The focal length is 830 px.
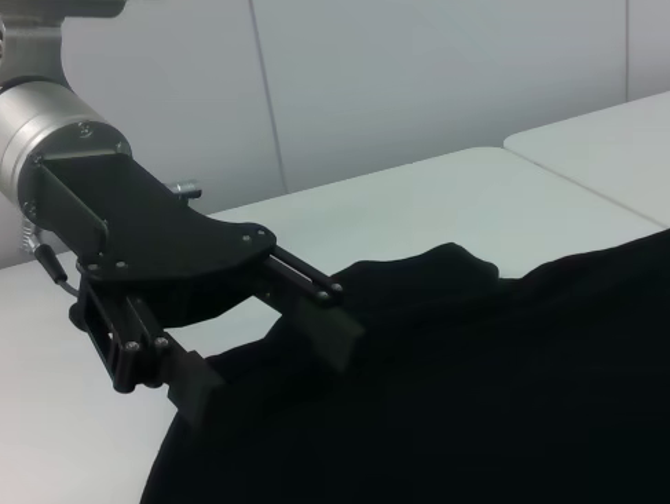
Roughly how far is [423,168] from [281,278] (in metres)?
0.463

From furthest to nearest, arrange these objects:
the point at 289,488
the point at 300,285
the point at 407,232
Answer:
the point at 407,232
the point at 289,488
the point at 300,285

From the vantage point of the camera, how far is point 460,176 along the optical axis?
0.761 m

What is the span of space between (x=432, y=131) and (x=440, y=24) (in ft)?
0.365

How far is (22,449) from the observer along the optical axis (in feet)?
1.596

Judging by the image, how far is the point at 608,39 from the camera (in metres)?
0.882

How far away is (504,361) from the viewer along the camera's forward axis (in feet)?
1.567

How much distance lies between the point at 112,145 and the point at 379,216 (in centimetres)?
34.1

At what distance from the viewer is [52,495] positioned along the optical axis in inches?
17.52

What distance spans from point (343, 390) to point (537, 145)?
1.372ft

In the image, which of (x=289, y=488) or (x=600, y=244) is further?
(x=600, y=244)

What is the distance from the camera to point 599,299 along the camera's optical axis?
0.518m

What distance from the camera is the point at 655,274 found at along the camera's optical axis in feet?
1.771

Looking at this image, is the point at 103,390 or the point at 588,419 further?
the point at 103,390

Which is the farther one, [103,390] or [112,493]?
[103,390]

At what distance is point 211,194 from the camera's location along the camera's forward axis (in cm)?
84.8

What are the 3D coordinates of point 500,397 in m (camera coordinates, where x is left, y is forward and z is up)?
(-0.088, 0.450, -0.078)

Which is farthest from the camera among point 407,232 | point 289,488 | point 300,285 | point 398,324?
point 407,232

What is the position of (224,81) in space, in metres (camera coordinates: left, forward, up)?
(0.108, 0.812, 0.166)

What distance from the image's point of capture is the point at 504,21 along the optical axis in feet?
2.776

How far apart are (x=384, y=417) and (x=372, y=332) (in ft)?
0.279

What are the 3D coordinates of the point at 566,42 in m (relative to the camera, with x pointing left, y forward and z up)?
(-0.241, 0.871, 0.219)

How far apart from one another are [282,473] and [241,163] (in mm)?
475
